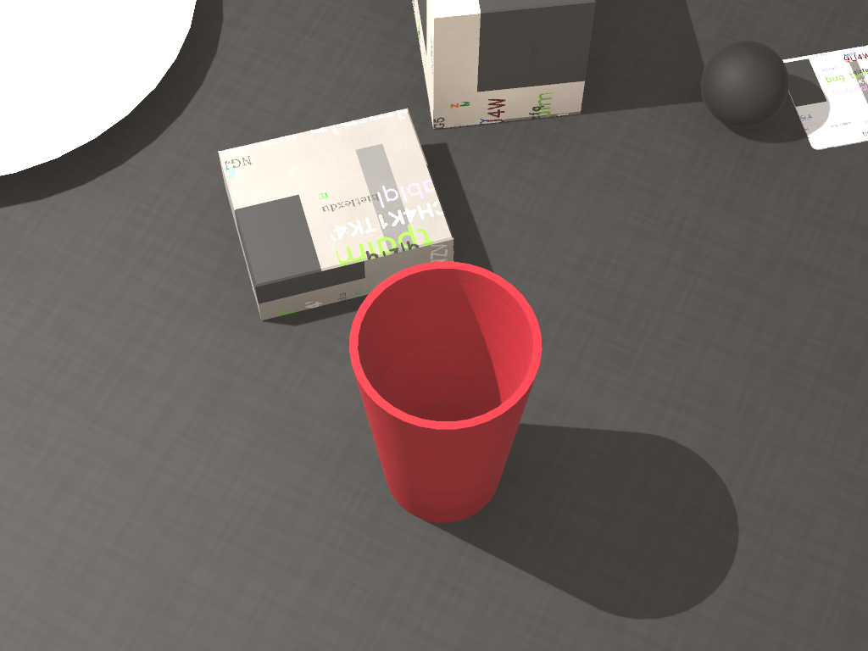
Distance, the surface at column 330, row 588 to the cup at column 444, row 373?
about 0.096 m
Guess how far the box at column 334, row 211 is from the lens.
about 0.659 m
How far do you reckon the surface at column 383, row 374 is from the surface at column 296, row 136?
about 0.144 m
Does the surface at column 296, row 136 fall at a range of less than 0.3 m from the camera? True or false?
false
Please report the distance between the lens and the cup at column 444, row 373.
about 0.609 m
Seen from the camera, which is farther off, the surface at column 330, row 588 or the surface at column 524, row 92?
the surface at column 524, row 92
